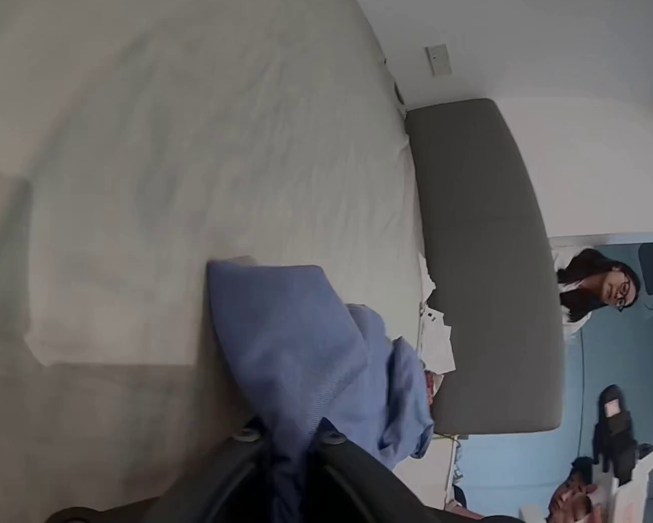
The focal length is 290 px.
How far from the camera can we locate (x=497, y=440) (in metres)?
2.755

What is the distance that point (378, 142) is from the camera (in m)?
0.487

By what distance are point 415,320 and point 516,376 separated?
46.6 centimetres

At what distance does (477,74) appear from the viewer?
1.118 m

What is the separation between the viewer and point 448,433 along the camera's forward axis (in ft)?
2.505

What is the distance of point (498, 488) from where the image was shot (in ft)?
7.744

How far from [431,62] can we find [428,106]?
0.820ft

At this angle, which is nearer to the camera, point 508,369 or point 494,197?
point 508,369

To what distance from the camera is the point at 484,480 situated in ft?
8.243

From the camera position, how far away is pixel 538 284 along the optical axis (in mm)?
819

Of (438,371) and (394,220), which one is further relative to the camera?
(438,371)

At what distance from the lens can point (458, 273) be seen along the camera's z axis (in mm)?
962

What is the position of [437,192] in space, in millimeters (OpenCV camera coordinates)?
(458, -288, 1118)

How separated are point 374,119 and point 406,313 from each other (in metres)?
0.381

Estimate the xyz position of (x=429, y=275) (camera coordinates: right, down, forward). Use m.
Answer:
(0.376, 0.045, 1.008)

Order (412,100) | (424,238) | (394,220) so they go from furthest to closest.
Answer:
(412,100) → (424,238) → (394,220)

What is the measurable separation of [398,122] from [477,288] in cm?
62.4

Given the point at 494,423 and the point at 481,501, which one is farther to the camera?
the point at 481,501

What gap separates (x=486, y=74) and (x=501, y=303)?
1.119 m

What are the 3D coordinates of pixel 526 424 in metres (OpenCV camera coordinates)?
(0.650, 0.483, 0.665)

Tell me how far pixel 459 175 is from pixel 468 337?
662 mm

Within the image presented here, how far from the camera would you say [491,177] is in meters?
1.039

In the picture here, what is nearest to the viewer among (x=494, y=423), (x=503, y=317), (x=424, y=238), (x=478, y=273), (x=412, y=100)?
(x=494, y=423)
